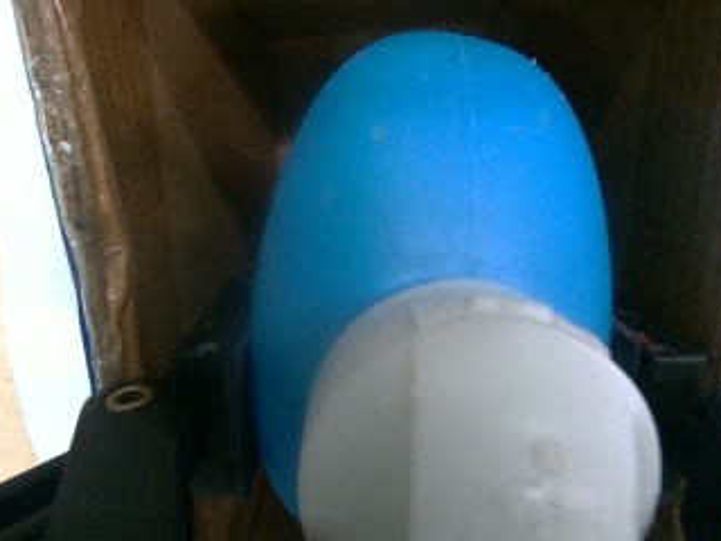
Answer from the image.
- From this vantage point, how far off is the blue bottle @ x=433, y=213? [mm] A rough figure will do. Number only.
= 67
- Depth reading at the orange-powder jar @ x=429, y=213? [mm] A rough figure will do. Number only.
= not visible
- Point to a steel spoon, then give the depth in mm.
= steel spoon not found
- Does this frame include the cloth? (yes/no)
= no
